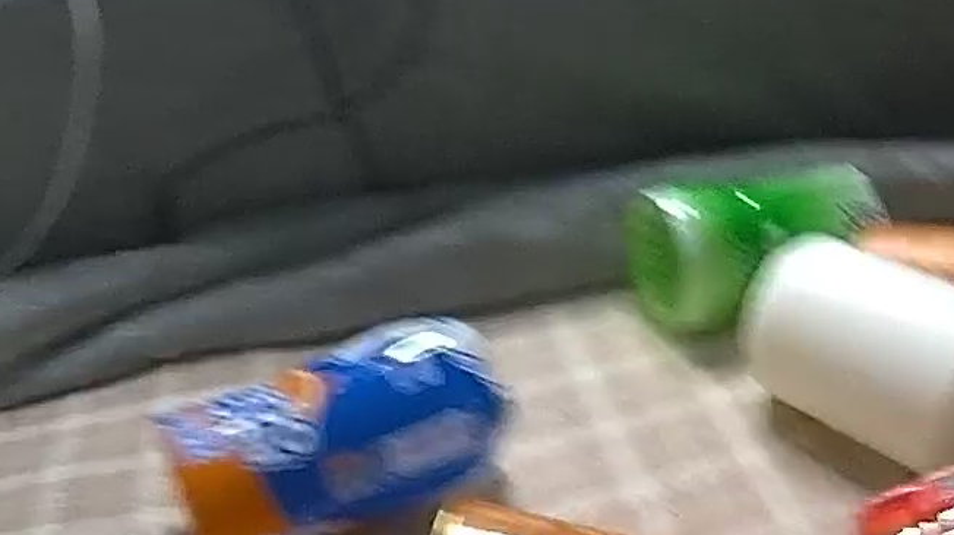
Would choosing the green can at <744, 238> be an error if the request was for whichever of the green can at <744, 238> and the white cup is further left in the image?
no
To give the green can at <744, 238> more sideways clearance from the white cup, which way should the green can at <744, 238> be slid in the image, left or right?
left
